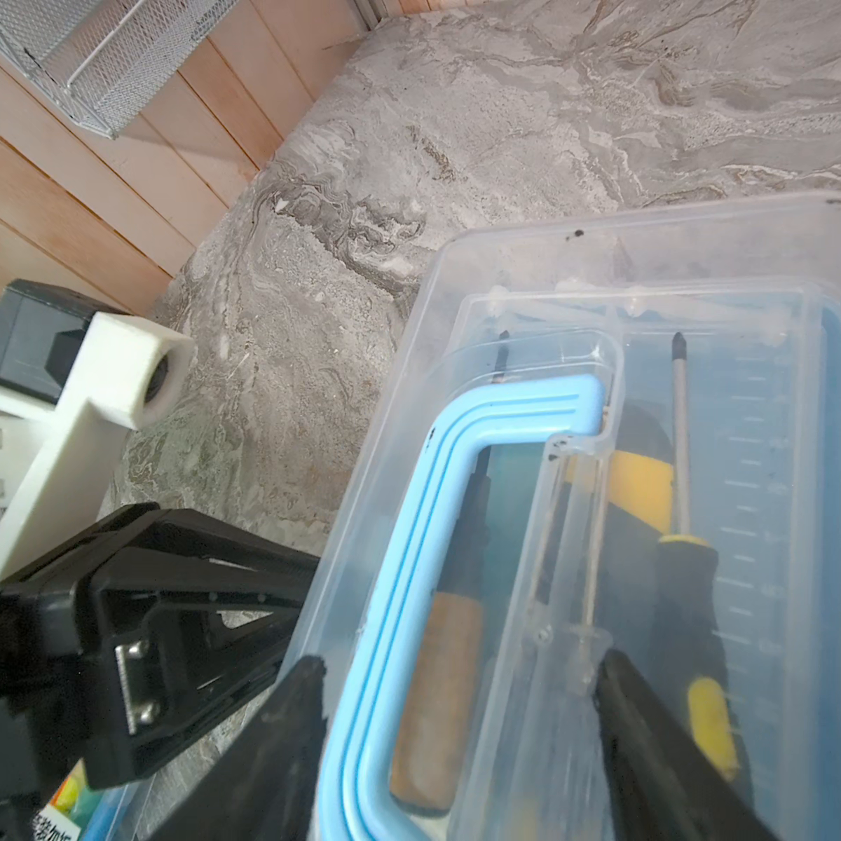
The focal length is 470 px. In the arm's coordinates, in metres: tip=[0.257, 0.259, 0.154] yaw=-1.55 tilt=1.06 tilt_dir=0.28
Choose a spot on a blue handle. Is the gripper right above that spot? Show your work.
Blue handle: at (516, 407)
Where the gripper would land: (590, 694)
Gap right in the image ≈ 0.009 m, ignoring height (the point only appears left of the landing spot because of the viewpoint)
Gap up in the image ≈ 0.072 m
Image right, in the arm's axes = (cos(yaw), sin(yaw)) = (cos(-1.55), sin(-1.55)) = (0.021, -1.000)
Image up, in the arm's axes = (-sin(yaw), cos(yaw)) = (1.000, 0.021)
Move = gap right × image right + gap up × image up = 0.009 × (0.021, -1.000) + 0.072 × (1.000, 0.021) = (0.072, -0.007) m
Goal = tip + move = (0.257, 0.259) + (0.072, -0.007) = (0.329, 0.252) m
Length of the move = √(0.072² + (-0.007)²) = 0.072 m
Lined up (within 0.02 m)? 0.072 ≥ 0.02, so no
